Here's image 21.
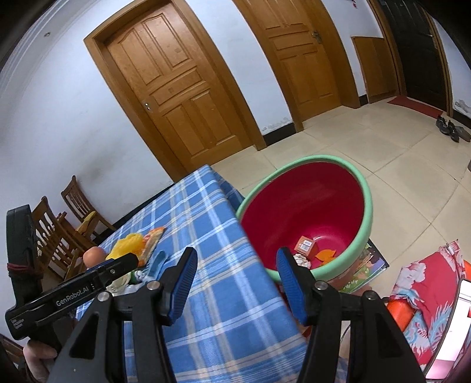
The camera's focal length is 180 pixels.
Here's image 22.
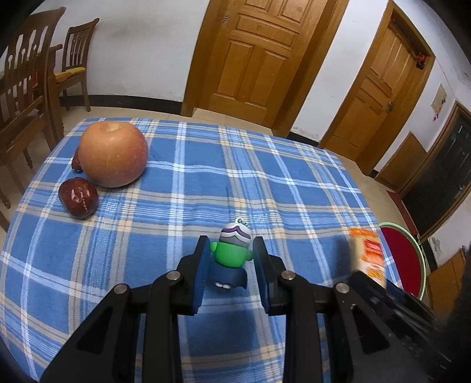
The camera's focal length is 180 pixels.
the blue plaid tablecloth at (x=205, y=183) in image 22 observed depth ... 20.2 centimetres
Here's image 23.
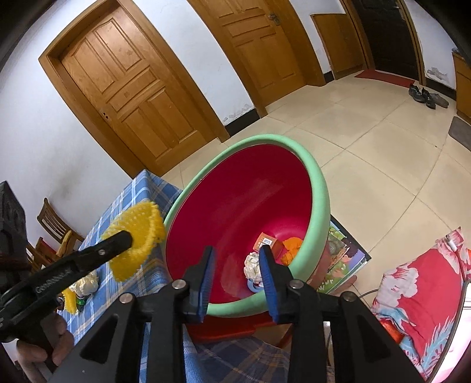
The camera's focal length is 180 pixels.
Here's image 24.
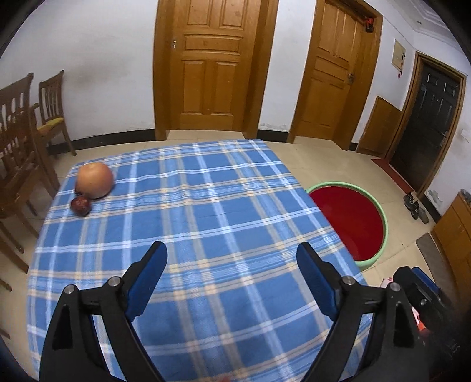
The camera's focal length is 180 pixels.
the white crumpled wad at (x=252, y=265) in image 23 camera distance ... 38.3 centimetres
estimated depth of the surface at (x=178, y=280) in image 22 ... 7.0 centimetres
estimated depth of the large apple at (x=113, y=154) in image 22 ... 13.2 centimetres
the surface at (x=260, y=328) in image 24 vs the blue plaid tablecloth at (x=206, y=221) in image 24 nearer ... the surface at (x=260, y=328) in image 24
